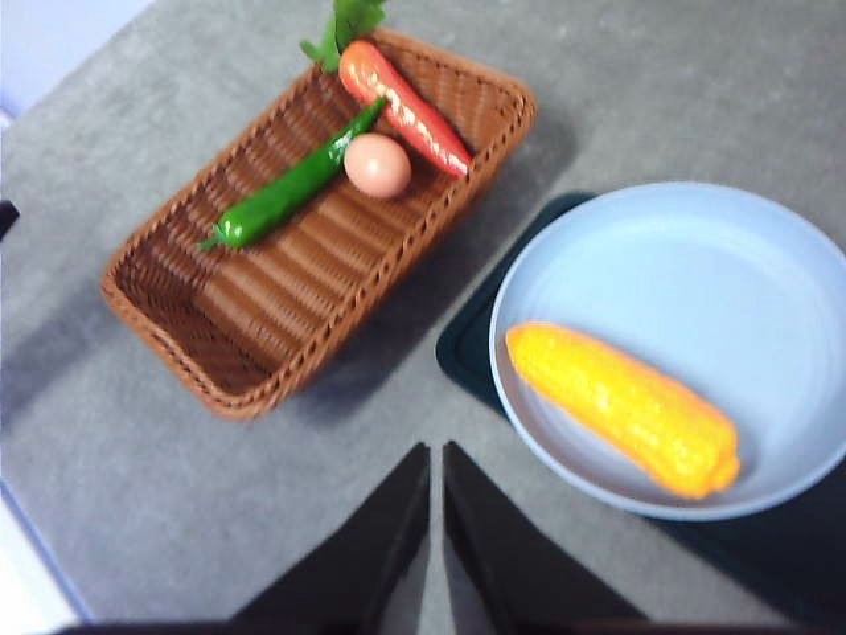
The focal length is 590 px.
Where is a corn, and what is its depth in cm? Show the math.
Location: (623, 409)
Edge pixels: (524, 323), (733, 480)
Size in pixels = √((733 − 524)² + (480 − 323)²) = 261 px
Actual size ≈ 13.2 cm
Distance from the camera = focal length × actual size / size in pixels = 590 × 13.2 / 261 = 29.8 cm
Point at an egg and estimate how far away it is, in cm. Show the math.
Location: (378, 164)
Edge pixels: (353, 141), (403, 191)
Size in pixels = √((403 − 353)² + (191 − 141)²) = 71 px
Actual size ≈ 5.0 cm
Distance from the camera = focal length × actual size / size in pixels = 590 × 5.0 / 71 = 41.5 cm
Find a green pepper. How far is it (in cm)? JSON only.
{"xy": [292, 192], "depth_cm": 45.0}
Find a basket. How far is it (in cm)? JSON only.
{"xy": [226, 331], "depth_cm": 43.6}
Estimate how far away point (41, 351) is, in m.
0.49
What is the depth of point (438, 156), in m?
0.43
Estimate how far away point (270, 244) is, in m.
0.46
